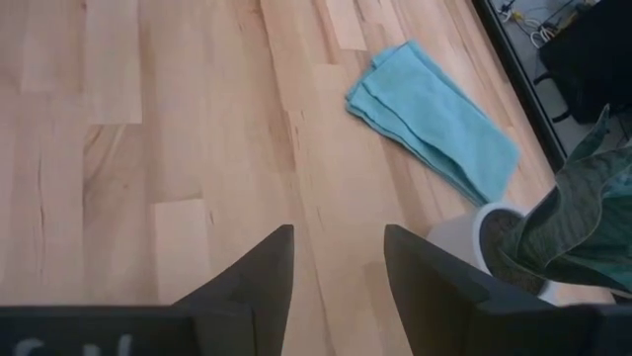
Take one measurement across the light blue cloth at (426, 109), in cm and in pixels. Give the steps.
Actual size ≈ 23.0 cm
Edges: (370, 68), (512, 173)
Apparent size = sqrt((512 - 370)^2 + (173 - 68)^2) = 177 px
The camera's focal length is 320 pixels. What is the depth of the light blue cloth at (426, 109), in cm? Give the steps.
Depth = focal length * actual size / apparent size = 320 * 23.0 / 177 = 41.6 cm
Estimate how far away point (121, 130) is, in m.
0.287
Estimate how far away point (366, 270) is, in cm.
31.5
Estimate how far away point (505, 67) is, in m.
0.517
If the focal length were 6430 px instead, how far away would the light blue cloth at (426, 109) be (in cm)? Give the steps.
Depth = focal length * actual size / apparent size = 6430 * 23.0 / 177 = 835.5 cm
